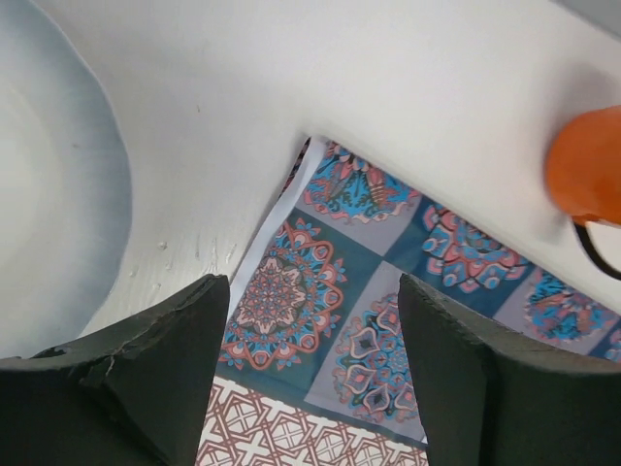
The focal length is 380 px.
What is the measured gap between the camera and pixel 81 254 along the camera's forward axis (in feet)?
0.619

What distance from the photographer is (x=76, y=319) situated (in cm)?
18.8

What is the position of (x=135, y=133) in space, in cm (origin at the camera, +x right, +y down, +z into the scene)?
(-9.6, -5.6, 20.7)

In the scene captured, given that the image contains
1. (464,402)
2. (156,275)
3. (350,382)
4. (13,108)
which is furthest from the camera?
(350,382)

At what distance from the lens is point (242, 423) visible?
26.4cm

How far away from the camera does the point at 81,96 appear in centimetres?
17.3

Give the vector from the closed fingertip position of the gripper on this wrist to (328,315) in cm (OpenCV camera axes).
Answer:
(1.2, 3.6, 11.4)

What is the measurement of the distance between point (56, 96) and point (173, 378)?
15.2 cm

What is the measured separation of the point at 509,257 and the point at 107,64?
293mm

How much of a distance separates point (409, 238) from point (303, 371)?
11.9cm

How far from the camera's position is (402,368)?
291 millimetres

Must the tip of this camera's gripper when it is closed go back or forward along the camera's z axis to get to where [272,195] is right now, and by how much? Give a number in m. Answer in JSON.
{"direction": "forward", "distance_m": 0.084}

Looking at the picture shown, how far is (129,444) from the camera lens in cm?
7.5

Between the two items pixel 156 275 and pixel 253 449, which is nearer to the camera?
pixel 156 275

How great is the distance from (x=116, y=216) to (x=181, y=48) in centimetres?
9.7

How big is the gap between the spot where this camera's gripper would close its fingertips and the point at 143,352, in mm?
79

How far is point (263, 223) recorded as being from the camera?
23.6cm

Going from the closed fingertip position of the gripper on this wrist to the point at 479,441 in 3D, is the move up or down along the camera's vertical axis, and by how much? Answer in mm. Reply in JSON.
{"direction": "down", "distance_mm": 23}

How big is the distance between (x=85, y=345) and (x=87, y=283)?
0.419 feet

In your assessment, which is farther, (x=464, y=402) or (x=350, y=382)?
(x=350, y=382)

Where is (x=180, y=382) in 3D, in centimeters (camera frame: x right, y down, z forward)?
(-3.5, 3.9, 10.0)

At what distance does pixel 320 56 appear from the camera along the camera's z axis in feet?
0.736

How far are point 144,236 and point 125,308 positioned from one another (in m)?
0.045

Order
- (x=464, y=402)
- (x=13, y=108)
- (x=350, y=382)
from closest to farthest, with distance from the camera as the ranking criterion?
1. (x=464, y=402)
2. (x=13, y=108)
3. (x=350, y=382)

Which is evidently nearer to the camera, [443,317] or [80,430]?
[80,430]

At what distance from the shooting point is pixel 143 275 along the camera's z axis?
22.3 cm

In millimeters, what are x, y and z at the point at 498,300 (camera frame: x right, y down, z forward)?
(149, 50, 300)
